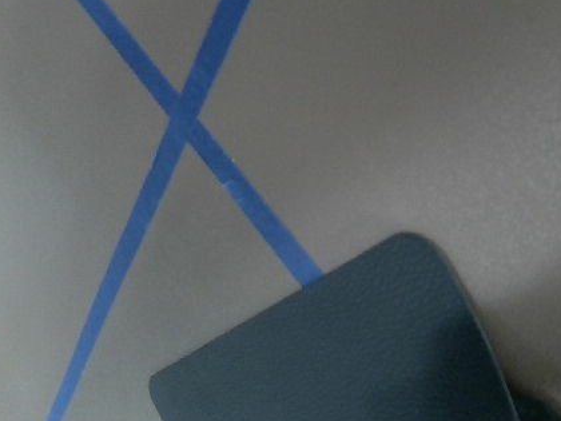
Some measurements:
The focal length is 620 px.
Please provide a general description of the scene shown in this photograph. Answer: The photograph shows a plain greyish surface marked with blue lines that cross towards the upper left. A dark, flat-looking object with rounded corners occupies the lower part of the view. The lighting is dim, and the image is slightly soft.
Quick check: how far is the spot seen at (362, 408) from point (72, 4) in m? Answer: 0.173 m
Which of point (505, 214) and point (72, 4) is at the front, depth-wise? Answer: point (505, 214)
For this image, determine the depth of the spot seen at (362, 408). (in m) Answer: 0.177 m
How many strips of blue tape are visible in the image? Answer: Two strips of blue tape are visible.
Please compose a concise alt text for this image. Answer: A dark object with rounded corners rests in front of a grey surface marked with crossing blue lines.
